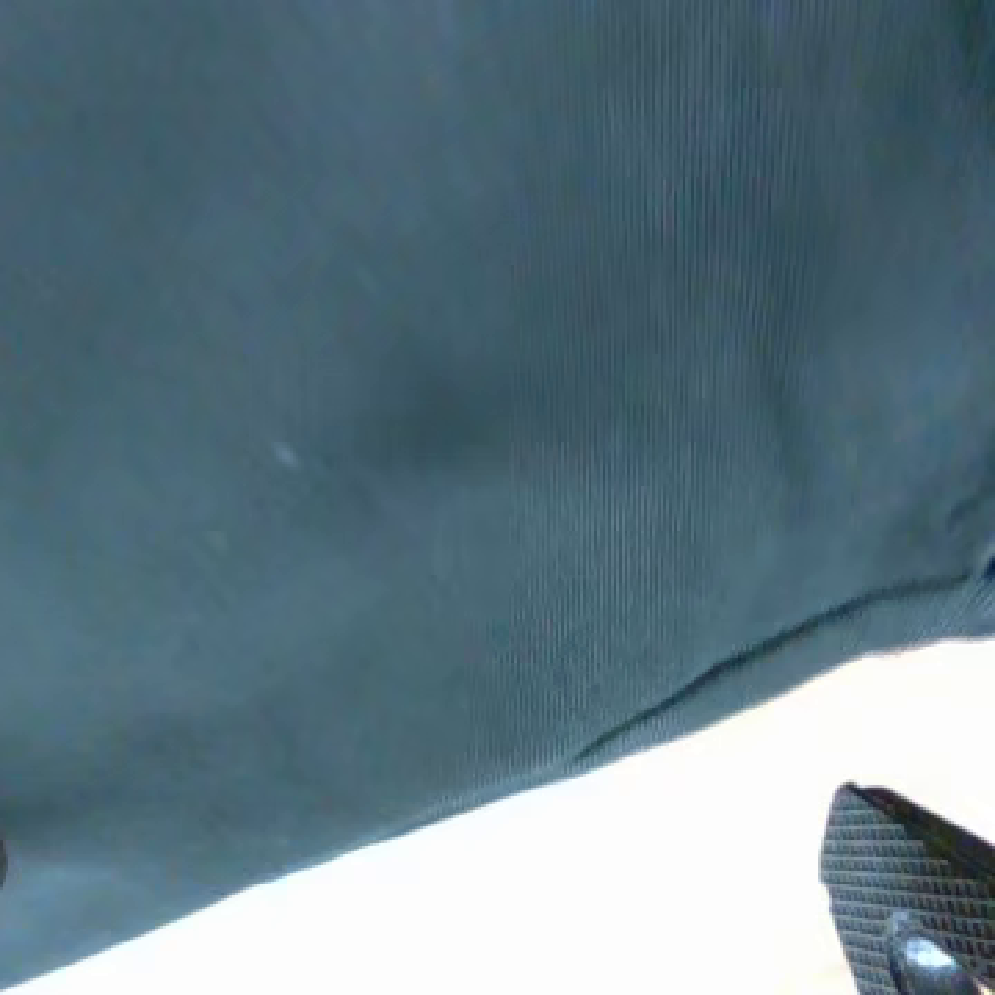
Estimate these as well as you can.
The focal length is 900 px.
Operator here: in the gripper camera, should I jog up or down to aim at the black fabric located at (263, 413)?
Up
which way to nudge the arm for the black fabric, left or right
Left
how far ahead of the gripper tips is the black fabric along its axis
55 mm
